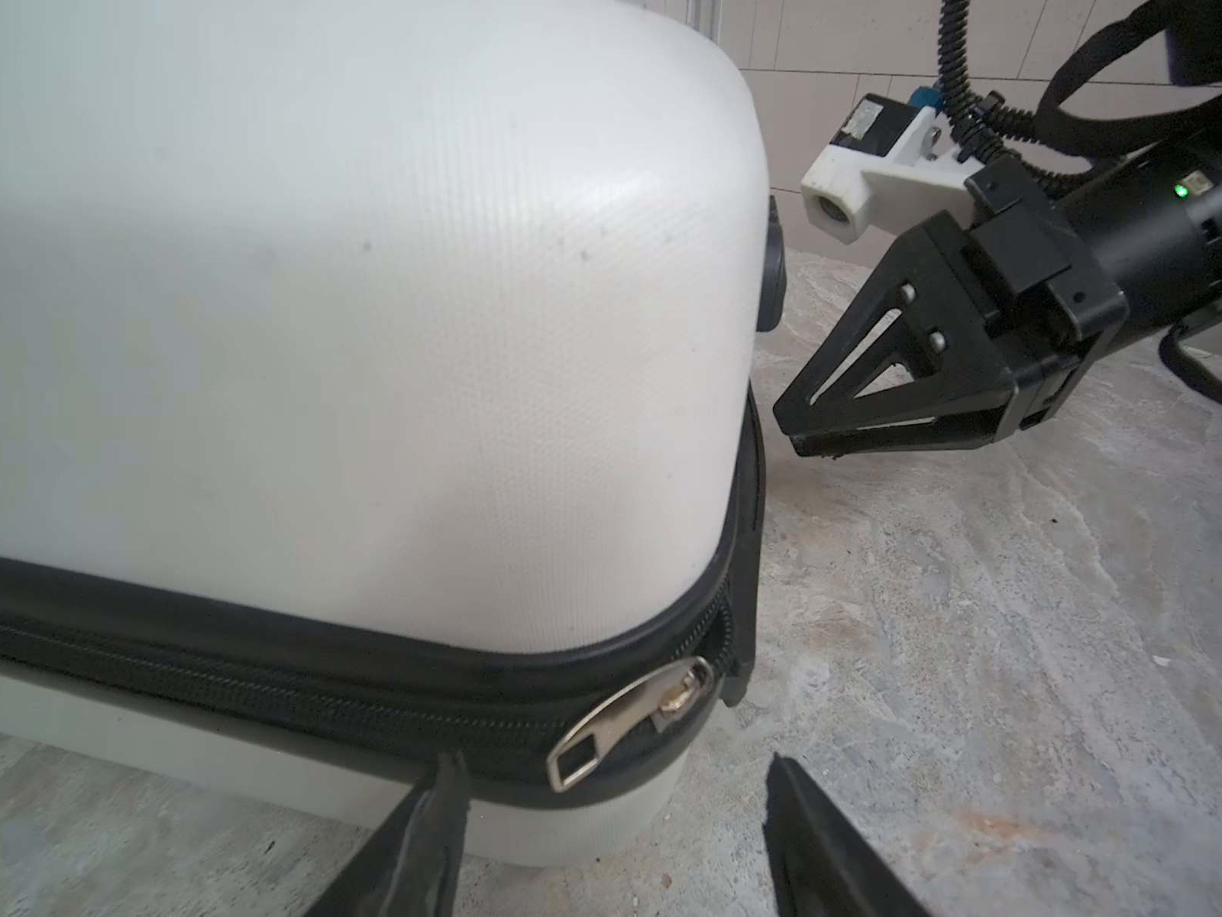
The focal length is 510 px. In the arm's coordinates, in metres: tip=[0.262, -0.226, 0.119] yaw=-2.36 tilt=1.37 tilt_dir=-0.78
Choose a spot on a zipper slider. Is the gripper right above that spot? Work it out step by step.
Zipper slider: pixel (671, 689)
Where the gripper would land: below the image
Offset right in the image ≈ 0.013 m
Offset up in the image ≈ 0.018 m
Image right, in the arm's axes = (cos(yaw), sin(yaw)) = (cos(-2.36), sin(-2.36)) = (-0.710, -0.704)
Image up, in the arm's axes = (-sin(yaw), cos(yaw)) = (0.704, -0.710)
Move = offset right × image right + offset up × image up = 0.013 × (-0.710, -0.704) + 0.018 × (0.704, -0.710) = (0.003, -0.022) m
New position = tip + move = (0.262, -0.226) + (0.003, -0.022) = (0.265, -0.248) m
Distance to move = √(0.003² + (-0.022)²) = 0.022 m
Lined up (within 0.02 m)? 0.022 ≥ 0.02, so no
